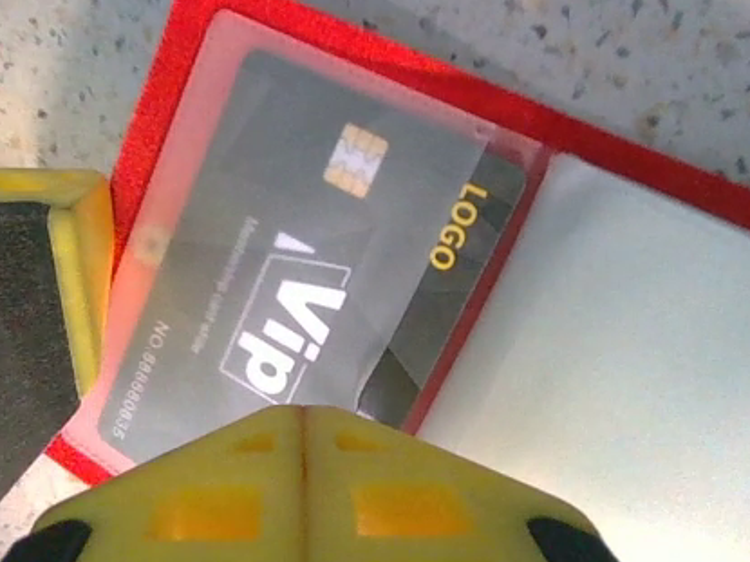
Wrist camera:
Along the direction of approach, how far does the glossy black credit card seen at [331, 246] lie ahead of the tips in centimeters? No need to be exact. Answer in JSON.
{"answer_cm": 4}
